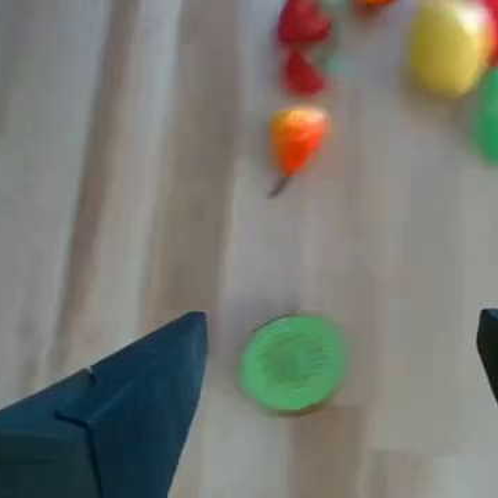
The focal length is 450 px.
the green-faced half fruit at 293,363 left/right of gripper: Left
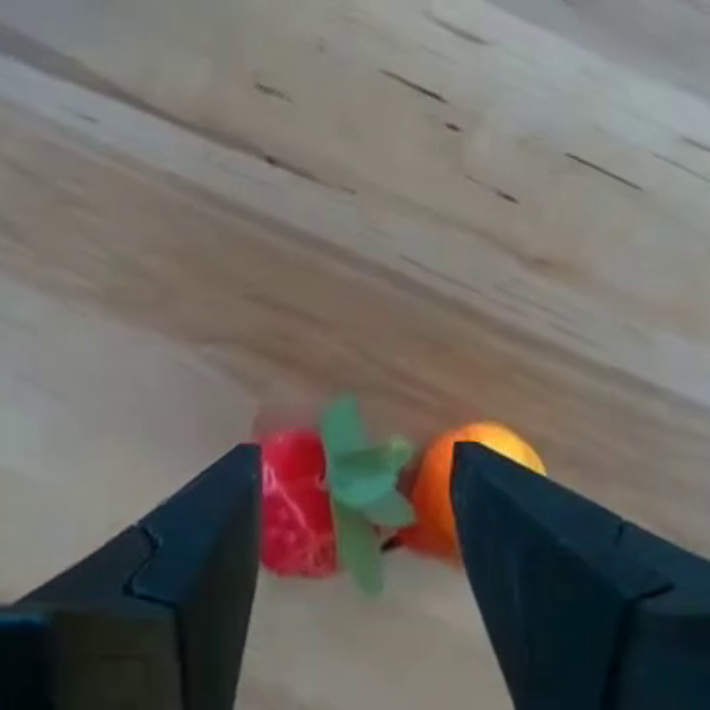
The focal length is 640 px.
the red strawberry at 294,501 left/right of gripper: Left
